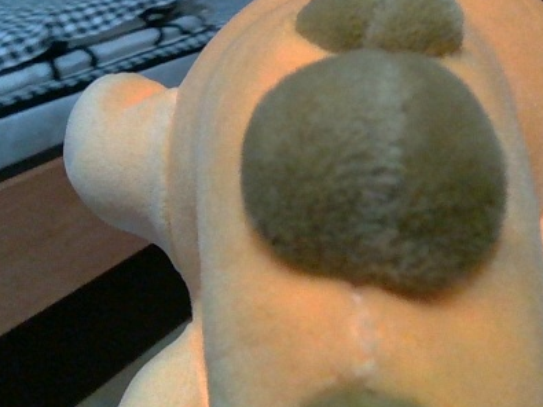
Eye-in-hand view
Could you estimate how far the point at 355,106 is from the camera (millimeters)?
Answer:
The camera is 54 millimeters from the point at 355,106.
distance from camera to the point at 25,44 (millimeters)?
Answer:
Roughly 741 millimeters from the viewpoint.
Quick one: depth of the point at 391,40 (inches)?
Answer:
About 2.4 inches.
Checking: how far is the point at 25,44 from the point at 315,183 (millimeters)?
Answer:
That's roughly 794 millimeters.
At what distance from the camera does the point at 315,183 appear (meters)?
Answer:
Maybe 0.055 meters.
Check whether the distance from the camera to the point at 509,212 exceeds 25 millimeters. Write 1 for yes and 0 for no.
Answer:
1
